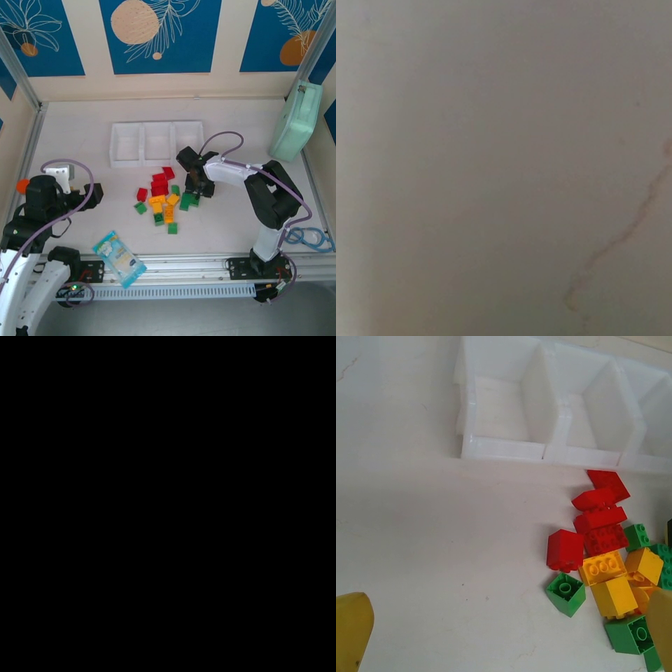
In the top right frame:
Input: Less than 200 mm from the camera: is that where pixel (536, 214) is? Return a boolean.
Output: True
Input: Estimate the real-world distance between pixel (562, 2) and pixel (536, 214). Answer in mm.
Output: About 29 mm
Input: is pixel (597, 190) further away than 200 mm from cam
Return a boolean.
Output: False
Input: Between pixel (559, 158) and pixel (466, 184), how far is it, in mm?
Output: About 14 mm
